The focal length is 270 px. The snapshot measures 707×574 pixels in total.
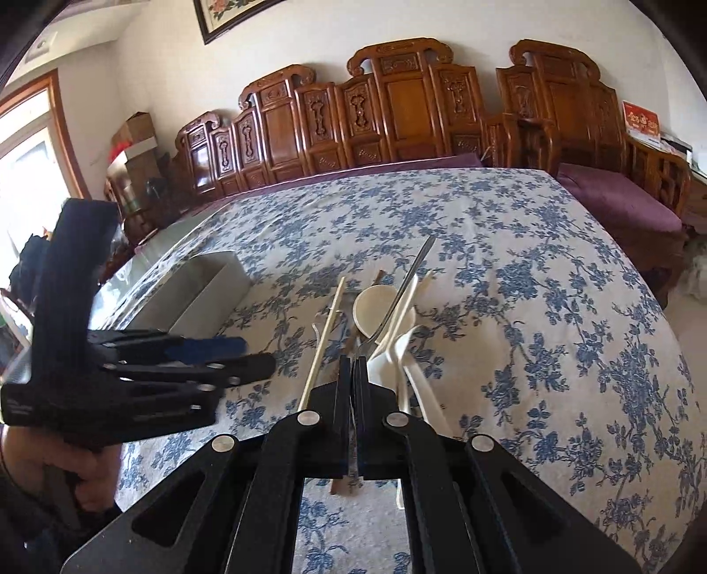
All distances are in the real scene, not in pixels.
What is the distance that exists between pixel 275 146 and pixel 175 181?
102.5 cm

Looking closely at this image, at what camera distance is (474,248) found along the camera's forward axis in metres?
0.316

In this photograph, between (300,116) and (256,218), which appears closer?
(256,218)

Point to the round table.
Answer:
[530,273]

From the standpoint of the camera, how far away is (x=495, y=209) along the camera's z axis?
1.271ft

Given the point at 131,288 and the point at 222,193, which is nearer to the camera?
the point at 131,288

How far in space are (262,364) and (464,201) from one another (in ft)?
1.385

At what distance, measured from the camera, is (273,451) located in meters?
0.063

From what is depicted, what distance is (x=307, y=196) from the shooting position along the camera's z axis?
64.5cm

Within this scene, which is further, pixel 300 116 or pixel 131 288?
pixel 300 116

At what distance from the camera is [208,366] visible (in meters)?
0.131

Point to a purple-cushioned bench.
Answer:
(619,202)

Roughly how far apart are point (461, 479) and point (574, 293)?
0.264 metres

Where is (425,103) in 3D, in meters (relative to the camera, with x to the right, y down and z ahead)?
(0.340, -0.904, 0.993)

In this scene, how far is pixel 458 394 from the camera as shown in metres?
0.183

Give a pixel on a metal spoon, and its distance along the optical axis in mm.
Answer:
[400,291], 252 mm

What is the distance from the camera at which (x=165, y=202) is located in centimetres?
157.6

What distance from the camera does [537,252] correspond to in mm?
281

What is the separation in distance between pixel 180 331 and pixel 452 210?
422 mm

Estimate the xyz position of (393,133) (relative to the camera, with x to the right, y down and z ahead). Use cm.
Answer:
(19.5, -78.6, 111.7)
